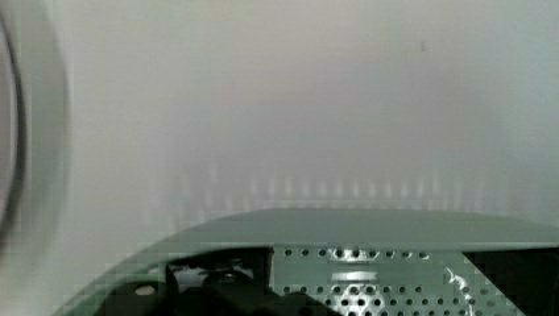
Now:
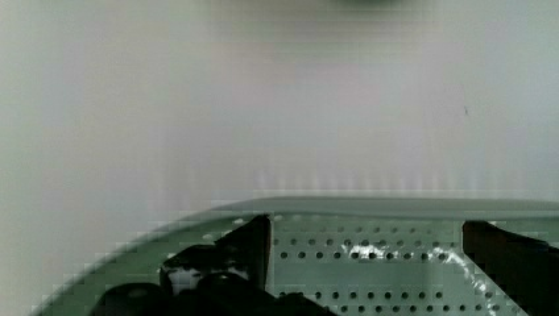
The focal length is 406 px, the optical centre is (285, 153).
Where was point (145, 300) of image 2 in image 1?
on the gripper
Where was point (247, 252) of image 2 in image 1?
on the gripper
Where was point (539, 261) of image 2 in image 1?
on the gripper
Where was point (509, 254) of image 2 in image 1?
on the gripper
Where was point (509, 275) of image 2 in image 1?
on the gripper
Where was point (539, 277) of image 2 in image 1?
on the gripper
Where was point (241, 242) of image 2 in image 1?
on the gripper
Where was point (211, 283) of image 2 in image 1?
on the gripper
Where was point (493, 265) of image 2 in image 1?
on the gripper
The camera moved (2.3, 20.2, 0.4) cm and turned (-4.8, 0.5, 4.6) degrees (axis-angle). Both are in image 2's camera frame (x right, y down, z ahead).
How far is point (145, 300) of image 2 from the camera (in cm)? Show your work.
In image 1: it moves with the camera, so can't triangulate
Depth by eye: about 9.3 cm
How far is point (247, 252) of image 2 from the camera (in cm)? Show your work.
In image 1: it moves with the camera, so can't triangulate
Depth by eye: about 12.2 cm
